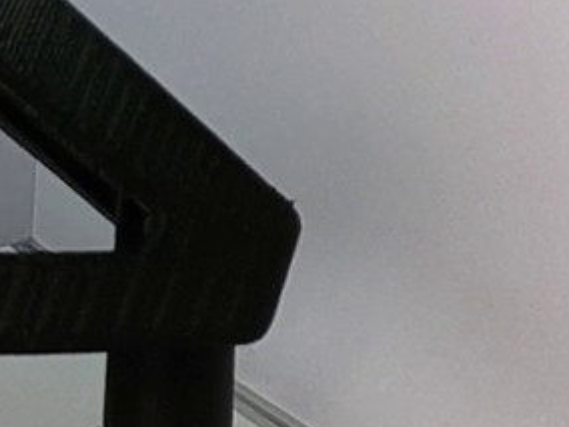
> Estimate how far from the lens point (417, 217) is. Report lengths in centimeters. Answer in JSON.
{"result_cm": 54.2}
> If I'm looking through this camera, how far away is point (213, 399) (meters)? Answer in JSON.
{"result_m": 0.084}
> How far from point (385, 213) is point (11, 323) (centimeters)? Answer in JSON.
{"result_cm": 50.5}
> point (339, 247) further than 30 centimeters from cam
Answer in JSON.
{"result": true}
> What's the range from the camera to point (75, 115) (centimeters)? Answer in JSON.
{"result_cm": 6.6}
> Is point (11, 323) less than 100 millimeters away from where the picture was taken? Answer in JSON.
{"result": true}
